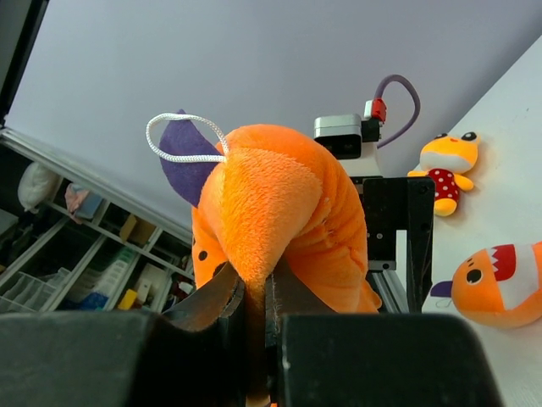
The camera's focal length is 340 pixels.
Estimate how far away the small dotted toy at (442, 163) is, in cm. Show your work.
Physical size ≈ 12.7 cm
Endpoints: (423, 148), (473, 187)
Apparent size = √((473 − 423)² + (187 − 148)²) = 63 px
Depth = focal length × physical size / apparent size = 340 × 12.7 / 63 = 68.5 cm
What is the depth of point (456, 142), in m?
0.674
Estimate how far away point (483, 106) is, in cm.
75.8
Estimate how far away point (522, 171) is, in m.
0.586
